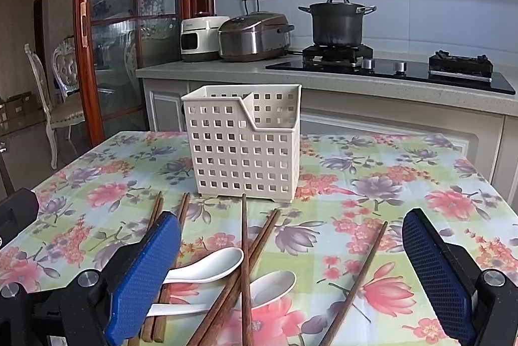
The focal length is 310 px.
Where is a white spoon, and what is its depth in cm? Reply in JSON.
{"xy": [213, 267], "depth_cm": 28.4}
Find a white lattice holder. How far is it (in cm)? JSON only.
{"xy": [241, 129], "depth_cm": 38.8}
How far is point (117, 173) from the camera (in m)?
0.503
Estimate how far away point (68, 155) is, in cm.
240.8
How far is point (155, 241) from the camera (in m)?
0.093
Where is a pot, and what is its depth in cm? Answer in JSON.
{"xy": [336, 22], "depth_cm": 103.7}
